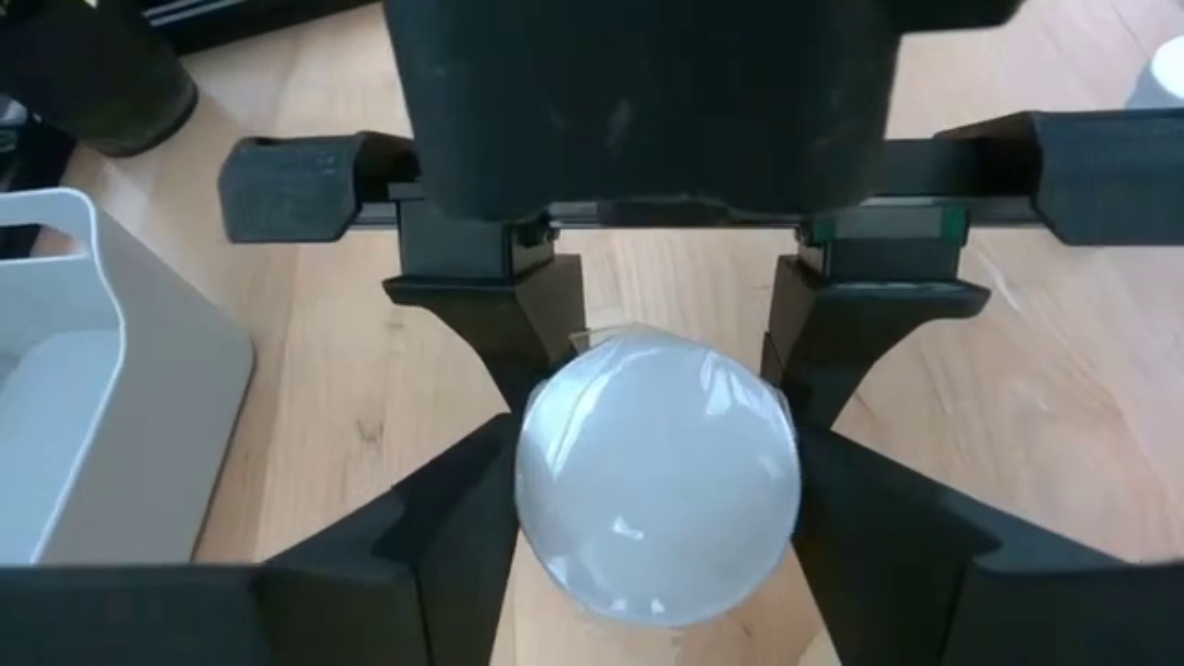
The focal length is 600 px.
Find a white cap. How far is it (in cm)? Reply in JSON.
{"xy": [659, 483], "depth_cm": 9.3}
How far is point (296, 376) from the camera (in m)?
0.24
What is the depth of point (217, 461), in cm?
22.1
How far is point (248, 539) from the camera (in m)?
0.21
